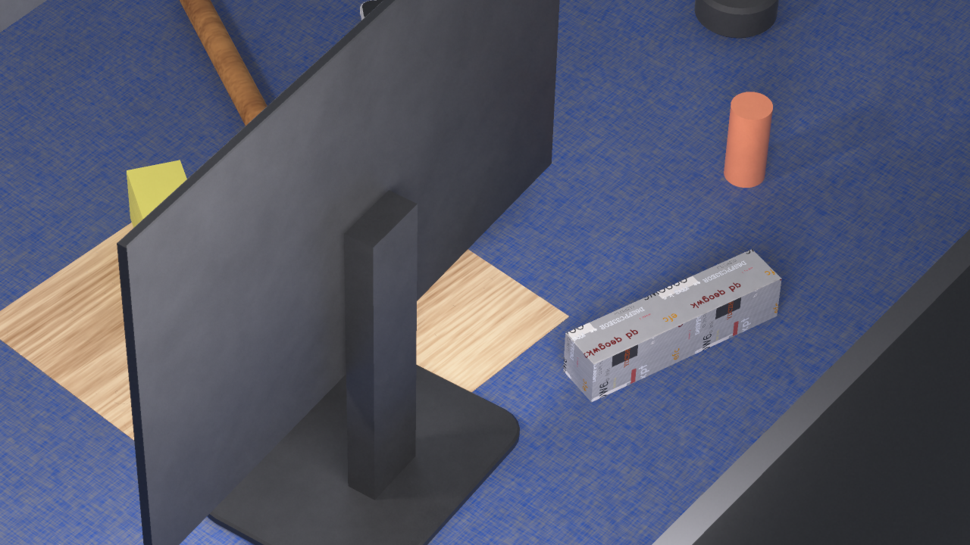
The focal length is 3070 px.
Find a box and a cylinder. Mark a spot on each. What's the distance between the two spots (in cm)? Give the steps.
Box: at (671, 325), depth ≈ 243.7 cm
Cylinder: at (748, 139), depth ≈ 257.9 cm
Gap across the image ≈ 17.0 cm
Depth gap = 257.9 - 243.7 = 14.2 cm
Straight-line distance = sqrt(gap across the image^2 + depth gap^2) = sqrt(17.0^2 + 14.2^2) = 22.2 cm
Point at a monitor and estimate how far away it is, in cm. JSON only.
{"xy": [334, 285], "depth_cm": 219.0}
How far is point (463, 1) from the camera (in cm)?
217.7
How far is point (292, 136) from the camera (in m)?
2.039
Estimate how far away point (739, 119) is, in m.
2.568
